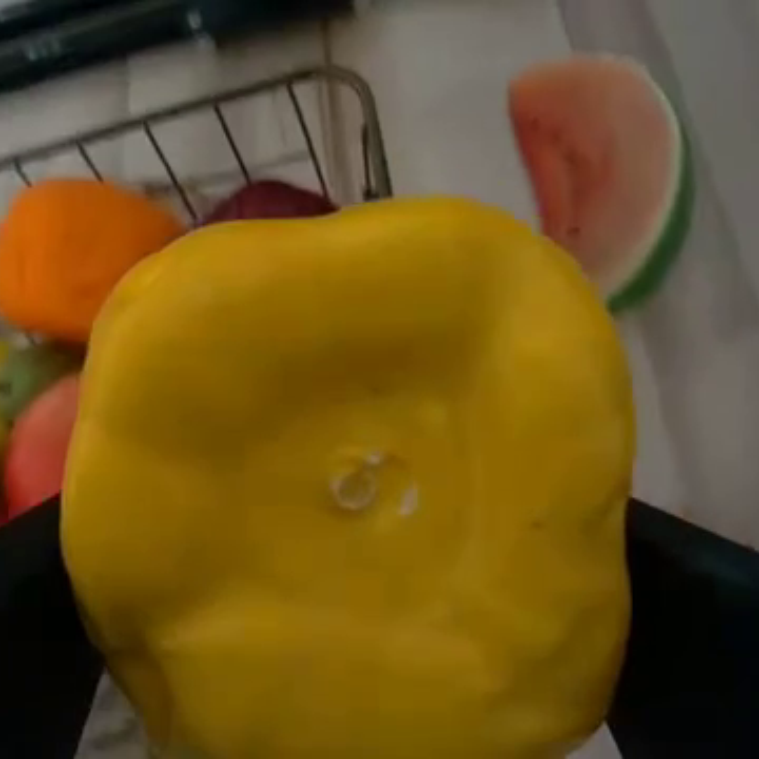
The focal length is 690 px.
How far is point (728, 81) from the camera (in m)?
0.351
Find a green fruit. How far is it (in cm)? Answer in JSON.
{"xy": [36, 365], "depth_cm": 27.2}
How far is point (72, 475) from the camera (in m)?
0.078
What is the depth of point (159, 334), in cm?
7.5
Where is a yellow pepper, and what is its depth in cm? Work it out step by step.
Location: (351, 464)
Edge pixels: (68, 478), (629, 478)
Size in the image = 629 - 68 = 561 px
Real size: about 6.4 cm
Distance from the camera = focal length * real size / size in the image = 690 * 6.4 / 561 = 7.9 cm
